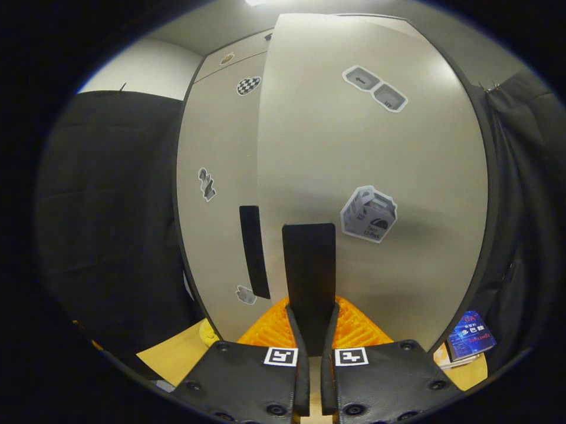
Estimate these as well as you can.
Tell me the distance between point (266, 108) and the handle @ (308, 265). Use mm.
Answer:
183 millimetres
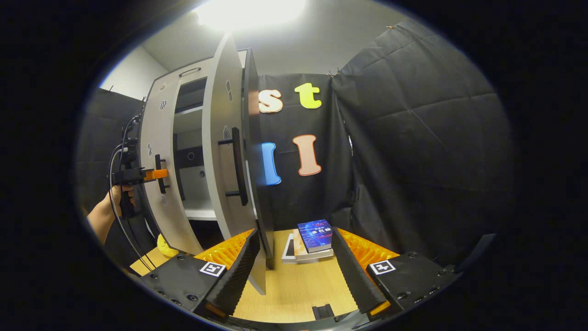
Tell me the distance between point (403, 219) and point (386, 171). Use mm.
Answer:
264 millimetres
